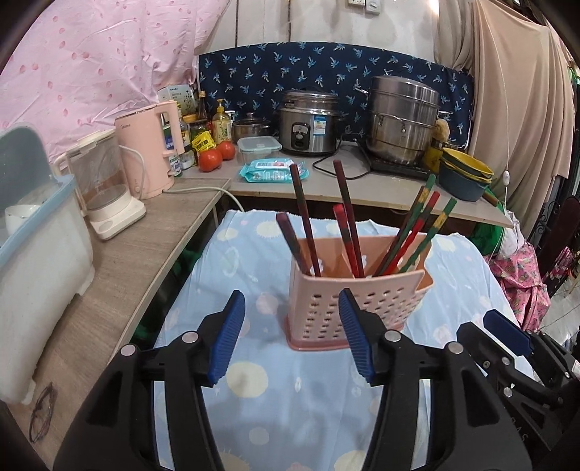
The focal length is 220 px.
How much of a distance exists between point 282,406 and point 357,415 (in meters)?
0.09

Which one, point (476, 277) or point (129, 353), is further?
point (476, 277)

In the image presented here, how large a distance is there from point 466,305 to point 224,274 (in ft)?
1.53

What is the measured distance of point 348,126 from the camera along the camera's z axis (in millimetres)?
1015

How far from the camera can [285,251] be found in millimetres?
425

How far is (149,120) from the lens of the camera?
41.6cm

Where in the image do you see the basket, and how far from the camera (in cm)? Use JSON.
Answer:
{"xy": [320, 290], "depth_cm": 19.7}

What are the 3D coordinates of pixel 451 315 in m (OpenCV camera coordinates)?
(0.290, 0.145, 0.306)

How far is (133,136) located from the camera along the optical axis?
1.332 ft

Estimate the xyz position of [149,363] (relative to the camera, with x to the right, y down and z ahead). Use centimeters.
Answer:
(-5.3, 4.8, 6.0)

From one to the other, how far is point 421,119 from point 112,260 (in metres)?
0.95

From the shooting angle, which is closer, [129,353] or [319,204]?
[129,353]

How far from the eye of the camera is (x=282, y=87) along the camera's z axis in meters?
0.91

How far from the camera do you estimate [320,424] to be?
0.19 metres

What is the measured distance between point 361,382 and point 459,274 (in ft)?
1.12

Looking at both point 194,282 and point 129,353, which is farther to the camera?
point 194,282

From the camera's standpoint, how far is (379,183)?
679mm

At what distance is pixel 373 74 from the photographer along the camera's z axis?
0.80 meters
